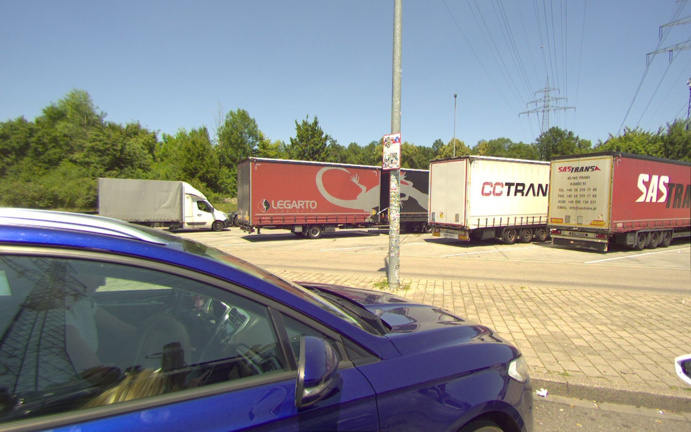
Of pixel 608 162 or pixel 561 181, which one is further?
pixel 561 181

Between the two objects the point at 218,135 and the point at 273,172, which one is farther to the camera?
the point at 218,135

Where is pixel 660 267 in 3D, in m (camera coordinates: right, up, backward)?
(9.52, -1.42, -10.79)

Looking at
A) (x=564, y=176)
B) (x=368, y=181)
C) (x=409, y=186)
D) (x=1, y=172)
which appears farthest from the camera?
(x=1, y=172)

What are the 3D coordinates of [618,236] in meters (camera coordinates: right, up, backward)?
(11.71, -0.75, -15.33)

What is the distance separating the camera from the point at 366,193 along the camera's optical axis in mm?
20742

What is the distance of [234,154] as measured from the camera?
4043 centimetres

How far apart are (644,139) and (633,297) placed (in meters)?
41.9

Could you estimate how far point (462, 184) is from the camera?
15.8 meters

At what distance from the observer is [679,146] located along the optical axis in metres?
35.7

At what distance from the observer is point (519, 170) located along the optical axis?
57.7 ft

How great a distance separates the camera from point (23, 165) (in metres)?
35.5

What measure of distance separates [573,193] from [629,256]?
3257 millimetres

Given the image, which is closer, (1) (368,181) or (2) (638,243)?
(2) (638,243)

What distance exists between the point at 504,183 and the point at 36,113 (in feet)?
171

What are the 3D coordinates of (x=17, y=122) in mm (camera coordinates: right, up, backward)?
(-36466, 10114, -39011)

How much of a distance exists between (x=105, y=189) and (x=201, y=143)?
59.3ft

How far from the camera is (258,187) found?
17525 mm

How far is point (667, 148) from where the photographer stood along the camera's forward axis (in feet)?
117

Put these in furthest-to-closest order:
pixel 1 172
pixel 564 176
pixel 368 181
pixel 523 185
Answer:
pixel 1 172
pixel 368 181
pixel 523 185
pixel 564 176

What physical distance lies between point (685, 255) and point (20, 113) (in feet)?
188

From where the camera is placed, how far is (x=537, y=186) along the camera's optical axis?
1837 centimetres

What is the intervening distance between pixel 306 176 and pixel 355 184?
3.14 metres
